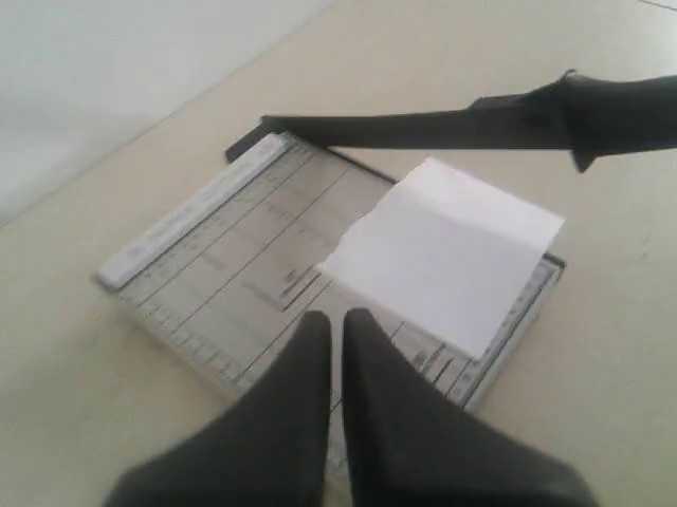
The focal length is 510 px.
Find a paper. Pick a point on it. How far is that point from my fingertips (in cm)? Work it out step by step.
Where the fingertips would meet: pixel (330, 349), depth ≈ 12.1 cm
Paper: pixel (447, 248), depth ≈ 31.8 cm
Ahead = object depth - fingertip depth = 31.8 - 12.1 = 19.7 cm
Right of the fingertips ≈ 7.3 cm
Down from the fingertips ≈ -1.7 cm
Straight-line distance = √(ahead² + right² + down²) = √(19.7² + 7.3² + (-1.7)²) = 21.1 cm
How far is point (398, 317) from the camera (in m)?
0.29
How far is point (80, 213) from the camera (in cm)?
40.9
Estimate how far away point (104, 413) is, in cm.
30.7
